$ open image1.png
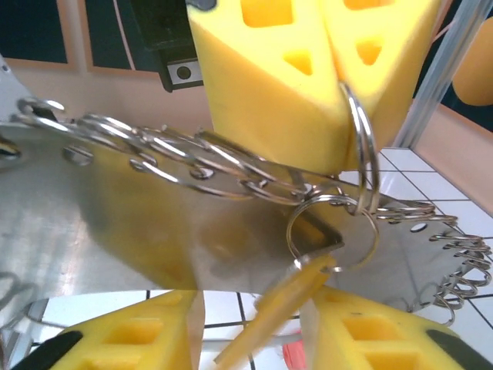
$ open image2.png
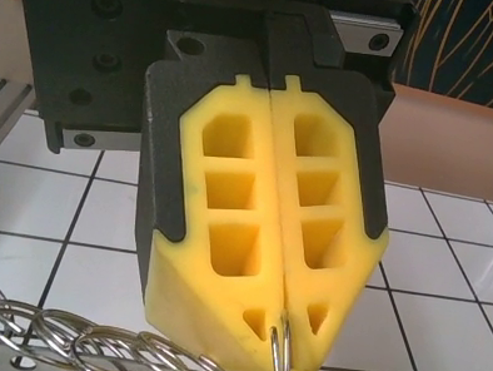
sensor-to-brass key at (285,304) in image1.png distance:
0.073 meters
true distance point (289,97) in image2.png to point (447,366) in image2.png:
0.376 meters
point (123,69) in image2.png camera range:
0.125 meters
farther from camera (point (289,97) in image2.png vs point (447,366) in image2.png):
point (447,366) in image2.png
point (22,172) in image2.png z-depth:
0.491 meters
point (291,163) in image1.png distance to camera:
0.062 meters
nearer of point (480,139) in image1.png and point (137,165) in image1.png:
point (137,165) in image1.png
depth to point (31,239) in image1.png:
0.068 meters
